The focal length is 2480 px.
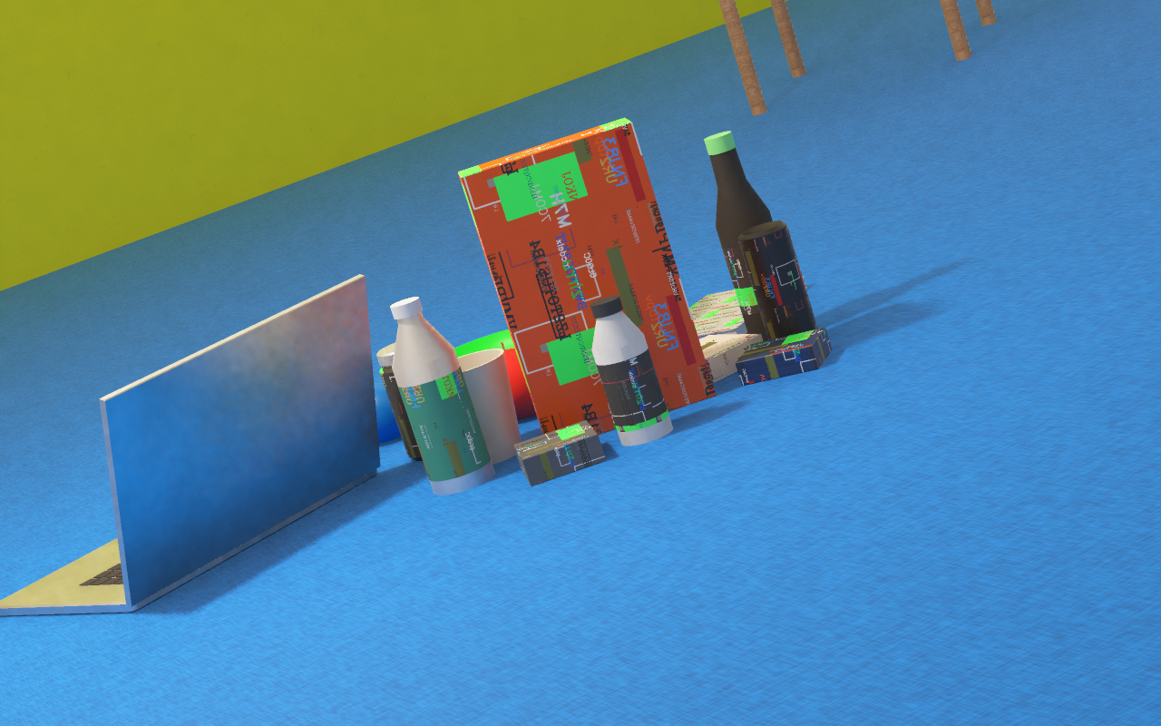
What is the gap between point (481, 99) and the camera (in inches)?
236.44

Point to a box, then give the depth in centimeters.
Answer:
(784, 357), 250.0 centimeters

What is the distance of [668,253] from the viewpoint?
2486mm

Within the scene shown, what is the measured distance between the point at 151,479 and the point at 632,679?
0.753 metres

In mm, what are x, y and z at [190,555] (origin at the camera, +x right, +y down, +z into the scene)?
(-384, 189, 2439)

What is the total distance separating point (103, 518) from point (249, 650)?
75.6cm

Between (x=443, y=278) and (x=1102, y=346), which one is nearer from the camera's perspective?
(x=1102, y=346)

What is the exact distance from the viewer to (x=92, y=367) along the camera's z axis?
13.109ft

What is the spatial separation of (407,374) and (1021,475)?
2.339 feet

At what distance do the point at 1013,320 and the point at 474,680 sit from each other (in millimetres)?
804

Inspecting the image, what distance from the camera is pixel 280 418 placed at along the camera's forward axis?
2498 millimetres

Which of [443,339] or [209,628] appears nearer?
[209,628]

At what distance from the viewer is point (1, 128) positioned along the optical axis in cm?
547.6

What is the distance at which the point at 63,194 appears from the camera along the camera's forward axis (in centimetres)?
554.6

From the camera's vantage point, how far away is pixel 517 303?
8.129 feet

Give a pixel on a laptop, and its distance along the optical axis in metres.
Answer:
(225, 454), 2.445 metres

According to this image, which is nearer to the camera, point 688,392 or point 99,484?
point 688,392

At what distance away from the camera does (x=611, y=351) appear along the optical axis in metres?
2.402

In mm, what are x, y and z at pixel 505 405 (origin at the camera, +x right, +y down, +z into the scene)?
(-76, 43, 2524)
